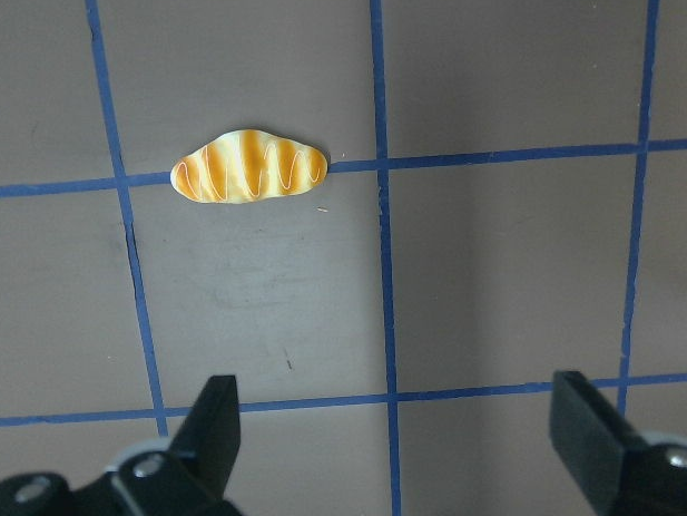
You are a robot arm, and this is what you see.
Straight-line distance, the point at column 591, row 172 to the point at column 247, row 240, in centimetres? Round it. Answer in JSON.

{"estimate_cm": 33}

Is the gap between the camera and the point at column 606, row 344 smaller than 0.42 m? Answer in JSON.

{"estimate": false}

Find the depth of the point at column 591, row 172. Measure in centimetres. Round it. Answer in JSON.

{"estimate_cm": 48}

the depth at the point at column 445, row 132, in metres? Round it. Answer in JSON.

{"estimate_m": 0.47}

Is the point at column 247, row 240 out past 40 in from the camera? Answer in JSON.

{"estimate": false}

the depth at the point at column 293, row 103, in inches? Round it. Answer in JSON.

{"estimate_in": 18}

